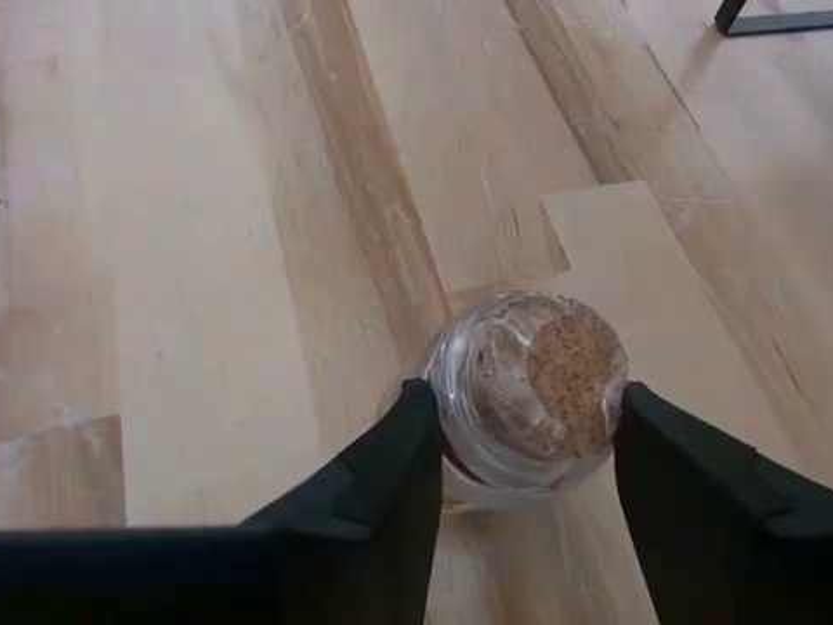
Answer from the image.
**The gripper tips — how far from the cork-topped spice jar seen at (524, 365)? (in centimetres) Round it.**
Distance from the claw tips to the cork-topped spice jar seen at (524, 365) is estimated at 1 centimetre.

